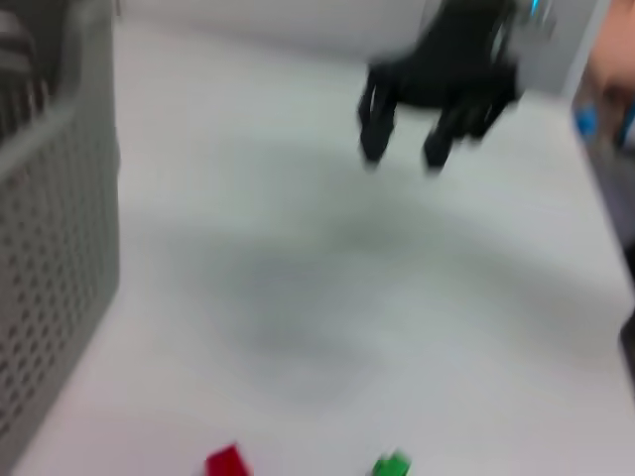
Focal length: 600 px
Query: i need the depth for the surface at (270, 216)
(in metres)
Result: Roughly 0.464 metres
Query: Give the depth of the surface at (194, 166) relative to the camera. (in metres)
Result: Roughly 0.509 metres
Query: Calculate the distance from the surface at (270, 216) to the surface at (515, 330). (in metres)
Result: Roughly 0.194 metres
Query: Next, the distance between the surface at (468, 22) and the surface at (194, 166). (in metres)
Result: Roughly 0.261 metres
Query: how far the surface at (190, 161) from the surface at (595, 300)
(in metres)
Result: Roughly 0.333 metres
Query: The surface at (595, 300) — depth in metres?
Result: Roughly 0.429 metres
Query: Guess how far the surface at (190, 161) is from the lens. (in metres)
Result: Roughly 0.514 metres
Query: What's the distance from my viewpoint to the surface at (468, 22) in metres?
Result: Roughly 0.333 metres
